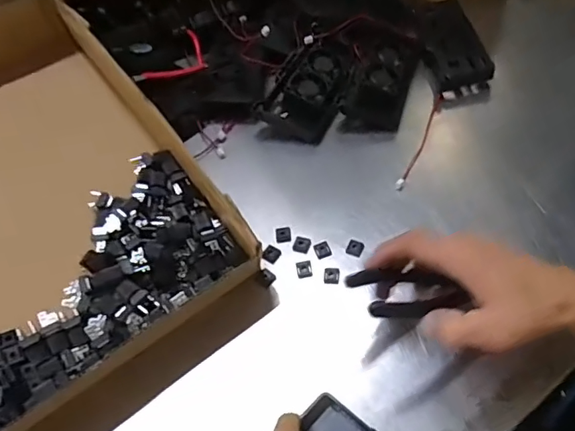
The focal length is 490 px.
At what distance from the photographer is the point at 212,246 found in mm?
415

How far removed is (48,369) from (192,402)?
0.10 meters

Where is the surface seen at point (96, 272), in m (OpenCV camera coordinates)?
(-0.145, 0.046, 0.416)

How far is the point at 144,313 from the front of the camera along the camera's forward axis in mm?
388

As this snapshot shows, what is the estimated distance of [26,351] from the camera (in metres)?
0.40

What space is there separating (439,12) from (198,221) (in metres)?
0.41

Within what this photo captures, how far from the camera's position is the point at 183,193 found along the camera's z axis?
447 mm

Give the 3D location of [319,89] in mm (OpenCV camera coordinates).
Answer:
(37, -132, 522)

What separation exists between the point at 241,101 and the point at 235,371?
28.3 centimetres

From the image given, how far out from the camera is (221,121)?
0.54 metres

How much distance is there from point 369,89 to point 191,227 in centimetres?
23.5

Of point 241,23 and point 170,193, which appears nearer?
point 170,193

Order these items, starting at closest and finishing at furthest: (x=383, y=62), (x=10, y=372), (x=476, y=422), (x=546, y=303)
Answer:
(x=546, y=303), (x=476, y=422), (x=10, y=372), (x=383, y=62)

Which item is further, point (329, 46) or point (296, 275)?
point (329, 46)

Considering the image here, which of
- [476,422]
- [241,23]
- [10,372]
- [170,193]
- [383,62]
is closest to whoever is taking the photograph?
[476,422]

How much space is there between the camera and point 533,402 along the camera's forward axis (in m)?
0.33

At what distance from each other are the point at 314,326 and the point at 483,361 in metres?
0.14

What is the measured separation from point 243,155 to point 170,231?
0.13 metres

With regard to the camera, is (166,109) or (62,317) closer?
(62,317)

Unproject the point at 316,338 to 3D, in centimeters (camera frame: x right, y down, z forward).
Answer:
(2.5, 10.2, 40.0)

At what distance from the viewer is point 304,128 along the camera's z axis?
0.51 metres

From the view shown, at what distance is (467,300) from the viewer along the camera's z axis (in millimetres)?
299

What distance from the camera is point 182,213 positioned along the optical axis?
442 mm
